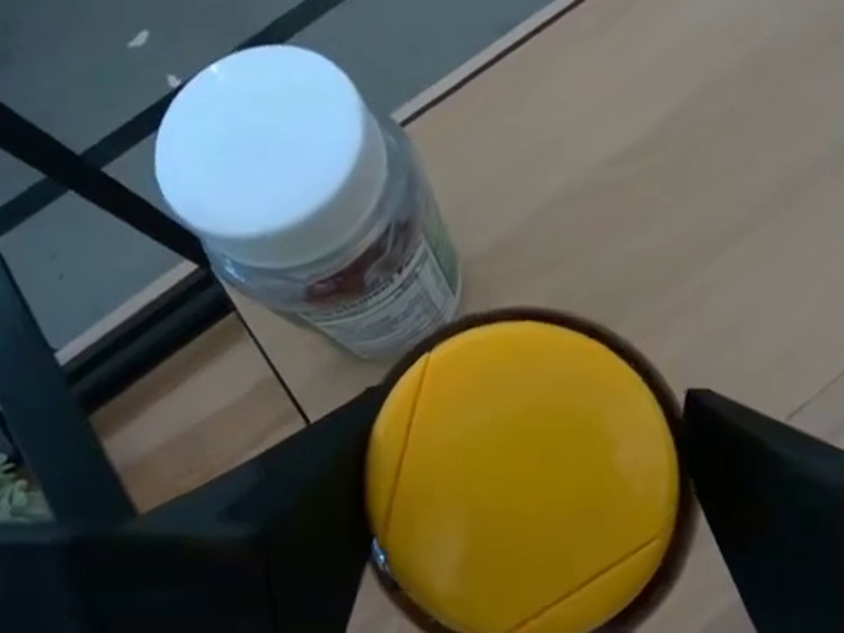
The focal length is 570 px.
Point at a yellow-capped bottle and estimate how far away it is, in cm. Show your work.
Location: (523, 473)
Edges: (366, 475), (679, 475)
Span in the image = 679 - 366 = 313 px
Physical span ≈ 4.5 cm
Distance from the camera = focal length · physical span / span in the image = 570 · 4.5 / 313 = 8.2 cm
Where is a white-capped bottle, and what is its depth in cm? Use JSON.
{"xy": [308, 176], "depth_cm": 12.0}
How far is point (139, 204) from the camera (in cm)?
19.9
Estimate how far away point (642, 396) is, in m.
0.084
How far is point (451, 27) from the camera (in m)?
1.363
